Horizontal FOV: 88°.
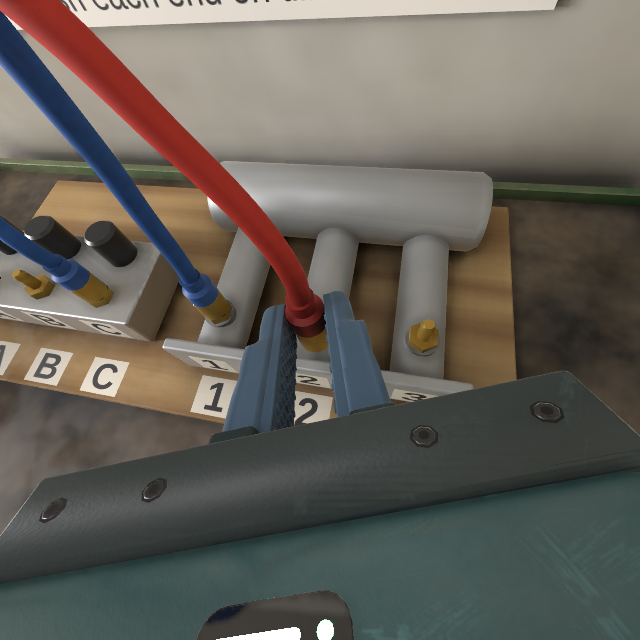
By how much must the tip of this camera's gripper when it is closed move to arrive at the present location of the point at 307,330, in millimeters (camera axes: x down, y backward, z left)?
(6, 13, 0)

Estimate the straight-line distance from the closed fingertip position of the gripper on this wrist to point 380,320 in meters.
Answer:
0.099

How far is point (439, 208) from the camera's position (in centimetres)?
21.6

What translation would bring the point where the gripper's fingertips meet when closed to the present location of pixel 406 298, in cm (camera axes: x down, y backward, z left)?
(-1.3, -6.1, -6.1)

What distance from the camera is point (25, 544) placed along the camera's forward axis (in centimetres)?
5.8

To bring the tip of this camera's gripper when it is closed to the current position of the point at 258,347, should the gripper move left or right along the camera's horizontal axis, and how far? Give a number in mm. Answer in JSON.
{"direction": "left", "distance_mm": 17}

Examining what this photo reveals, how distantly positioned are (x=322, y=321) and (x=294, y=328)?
12 mm

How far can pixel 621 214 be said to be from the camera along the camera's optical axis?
10.52 inches

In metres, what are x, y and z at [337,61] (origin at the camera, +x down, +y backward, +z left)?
(-0.189, -0.241, -0.013)

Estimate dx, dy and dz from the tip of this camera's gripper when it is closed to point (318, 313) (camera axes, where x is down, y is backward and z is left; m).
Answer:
(-0.001, 0.015, -0.004)

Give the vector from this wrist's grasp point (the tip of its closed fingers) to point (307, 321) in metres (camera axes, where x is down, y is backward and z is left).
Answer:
(0.002, 0.016, 0.000)

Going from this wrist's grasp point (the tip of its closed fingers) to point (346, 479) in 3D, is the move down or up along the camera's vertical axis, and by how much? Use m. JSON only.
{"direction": "down", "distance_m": 0.027}

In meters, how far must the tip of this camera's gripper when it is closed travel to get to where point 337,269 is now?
0.081

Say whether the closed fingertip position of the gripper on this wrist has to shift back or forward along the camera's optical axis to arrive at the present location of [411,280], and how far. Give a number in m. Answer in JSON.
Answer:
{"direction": "forward", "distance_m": 0.064}

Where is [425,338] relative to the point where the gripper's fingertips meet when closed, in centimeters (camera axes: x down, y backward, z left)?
(1.2, -3.0, -6.3)

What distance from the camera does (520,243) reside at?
0.874ft

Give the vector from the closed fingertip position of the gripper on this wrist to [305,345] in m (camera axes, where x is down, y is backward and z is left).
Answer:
(0.013, -0.003, 0.002)

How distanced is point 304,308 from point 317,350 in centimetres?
3.4

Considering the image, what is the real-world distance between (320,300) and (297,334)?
19 millimetres

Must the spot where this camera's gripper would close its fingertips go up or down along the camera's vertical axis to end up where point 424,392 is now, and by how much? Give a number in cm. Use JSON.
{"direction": "down", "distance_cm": 4.2}
